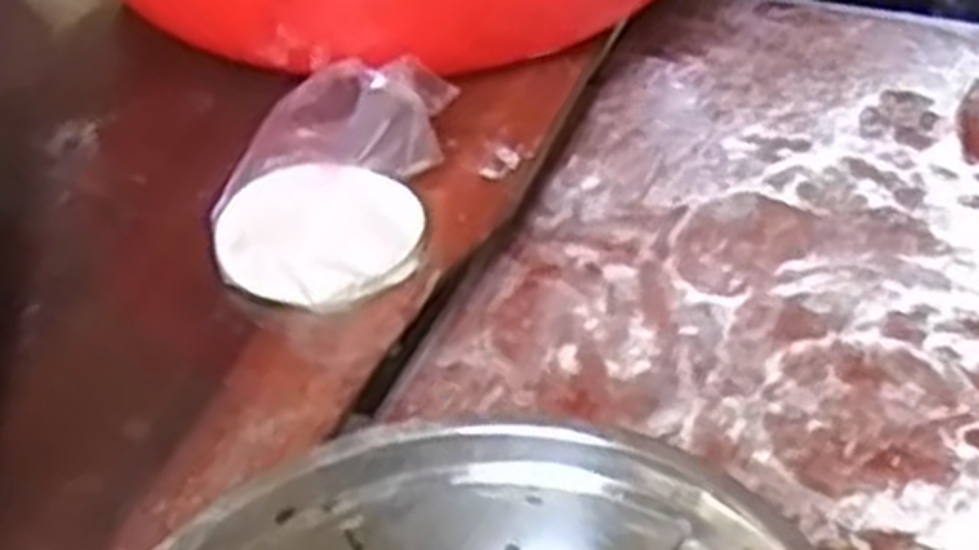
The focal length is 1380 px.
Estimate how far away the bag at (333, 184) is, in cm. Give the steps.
Edges: (335, 62), (333, 309)
True size ≈ 10.9 cm
Size in pixels = √((335 − 333)² + (309 − 62)²) = 247 px
Depth = focal length × true size / size in pixels = 1380 × 10.9 / 247 = 60.9 cm
